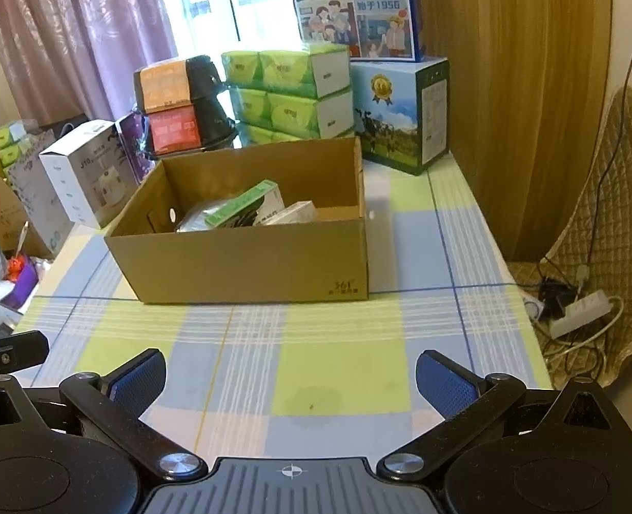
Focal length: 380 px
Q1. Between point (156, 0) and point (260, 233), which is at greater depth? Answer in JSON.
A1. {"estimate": "point (156, 0)"}

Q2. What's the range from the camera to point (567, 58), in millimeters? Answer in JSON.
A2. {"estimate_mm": 670}

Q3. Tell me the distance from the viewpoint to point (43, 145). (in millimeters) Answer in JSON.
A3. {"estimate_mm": 1210}

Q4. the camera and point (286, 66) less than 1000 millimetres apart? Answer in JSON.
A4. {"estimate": true}

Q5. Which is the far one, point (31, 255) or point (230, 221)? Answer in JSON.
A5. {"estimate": "point (31, 255)"}

